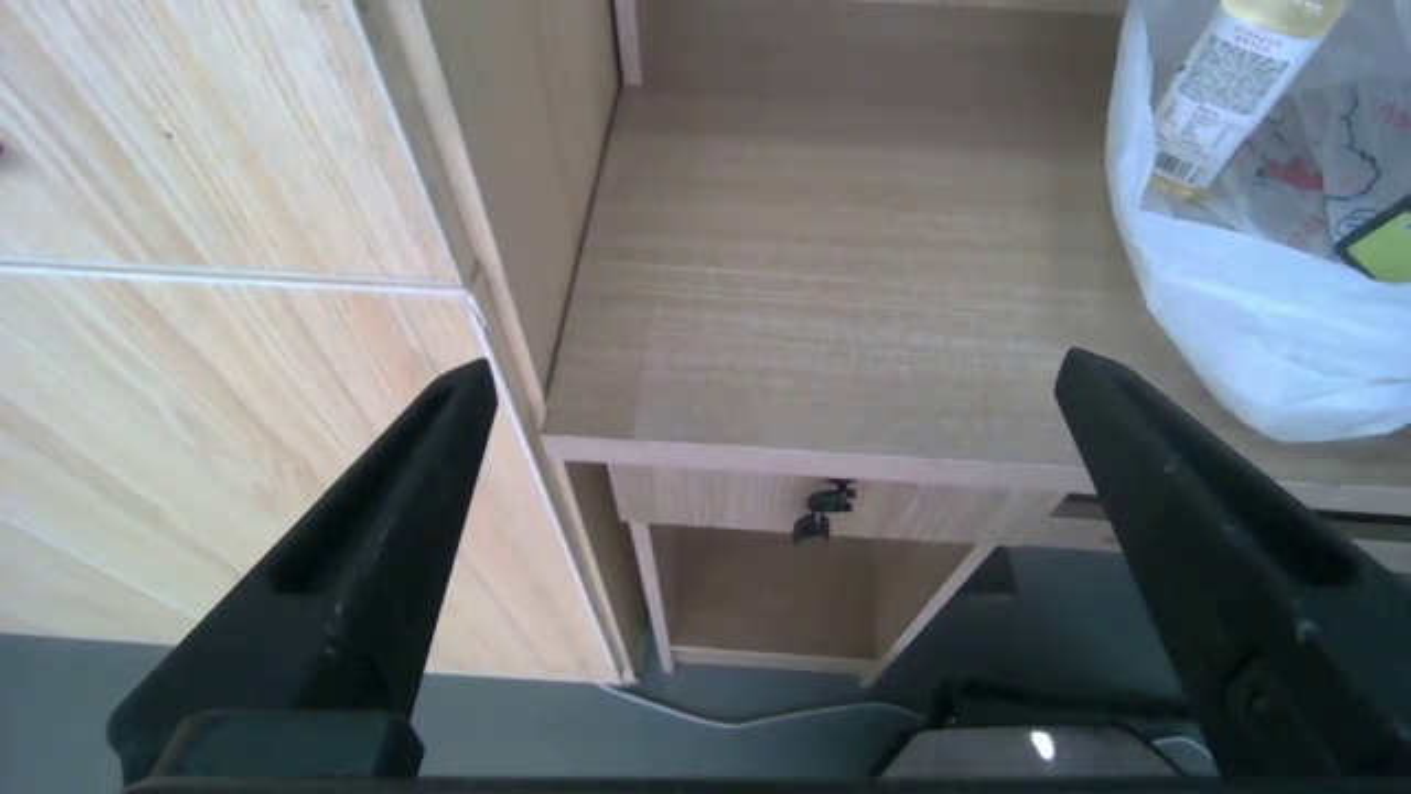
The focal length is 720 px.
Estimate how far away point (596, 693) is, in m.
0.976
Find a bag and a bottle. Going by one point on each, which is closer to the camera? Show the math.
Bag: at (1286, 327), depth ~ 37.0 cm
Bottle: at (1257, 45), depth ~ 41.9 cm
Comparison: 37.0 < 41.9
Answer: bag
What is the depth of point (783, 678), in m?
0.992
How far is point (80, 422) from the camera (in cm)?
41.9
